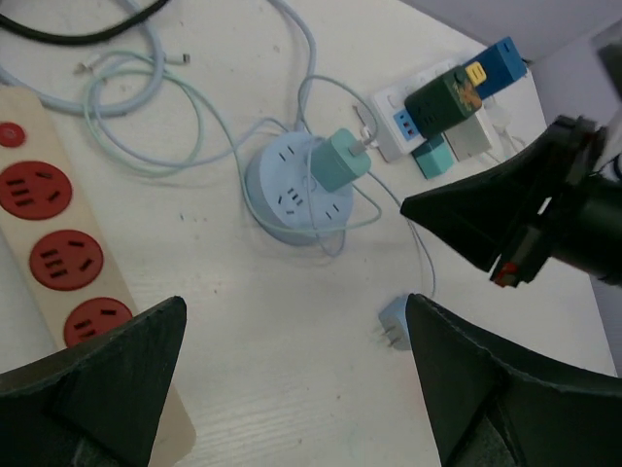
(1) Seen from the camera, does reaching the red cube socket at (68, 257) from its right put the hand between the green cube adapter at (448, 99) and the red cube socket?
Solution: yes
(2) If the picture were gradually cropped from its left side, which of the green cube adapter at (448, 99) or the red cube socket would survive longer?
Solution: the green cube adapter
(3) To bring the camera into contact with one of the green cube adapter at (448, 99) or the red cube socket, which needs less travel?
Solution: the red cube socket
